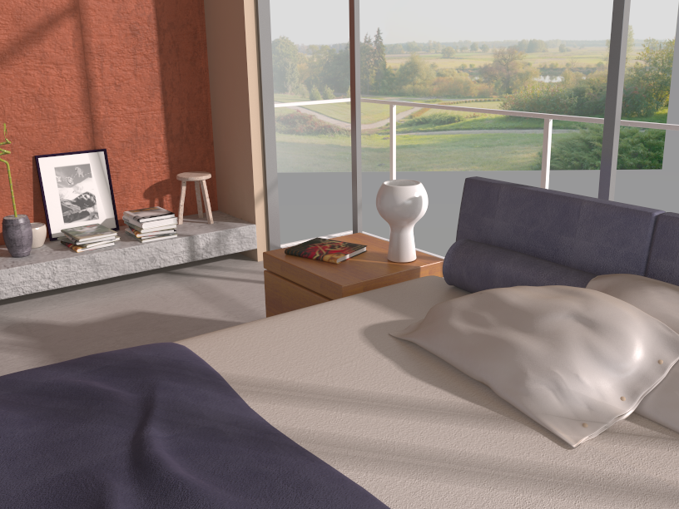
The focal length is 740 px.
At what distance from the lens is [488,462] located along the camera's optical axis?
1675mm

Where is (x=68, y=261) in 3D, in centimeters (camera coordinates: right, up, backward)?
(-163, -4, -444)

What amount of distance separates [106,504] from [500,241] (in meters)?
1.81

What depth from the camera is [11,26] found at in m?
4.51

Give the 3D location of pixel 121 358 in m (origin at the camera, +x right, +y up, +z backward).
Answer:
(-0.65, -0.31, -2.21)

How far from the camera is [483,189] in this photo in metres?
2.88

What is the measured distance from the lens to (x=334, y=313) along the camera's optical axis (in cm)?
260

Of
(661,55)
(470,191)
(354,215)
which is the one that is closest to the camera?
(470,191)

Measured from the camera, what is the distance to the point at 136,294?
459 centimetres

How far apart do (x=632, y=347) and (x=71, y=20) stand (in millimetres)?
4111

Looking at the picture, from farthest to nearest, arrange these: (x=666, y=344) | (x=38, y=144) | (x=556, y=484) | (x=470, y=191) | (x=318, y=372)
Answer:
(x=38, y=144) → (x=470, y=191) → (x=318, y=372) → (x=666, y=344) → (x=556, y=484)

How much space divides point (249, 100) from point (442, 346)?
3163 mm

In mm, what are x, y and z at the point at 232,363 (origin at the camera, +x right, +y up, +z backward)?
(-321, -329, -2221)

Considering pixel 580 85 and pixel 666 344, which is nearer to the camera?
pixel 666 344

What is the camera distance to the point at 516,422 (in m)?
1.84

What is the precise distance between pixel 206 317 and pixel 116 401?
2271mm

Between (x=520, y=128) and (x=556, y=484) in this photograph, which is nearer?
(x=556, y=484)

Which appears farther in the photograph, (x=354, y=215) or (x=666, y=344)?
(x=354, y=215)

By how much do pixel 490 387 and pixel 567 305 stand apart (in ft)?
1.06

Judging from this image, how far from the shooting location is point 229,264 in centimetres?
516

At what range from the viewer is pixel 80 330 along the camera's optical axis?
4036mm

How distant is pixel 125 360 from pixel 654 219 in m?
1.68

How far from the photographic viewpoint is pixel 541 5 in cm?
2043
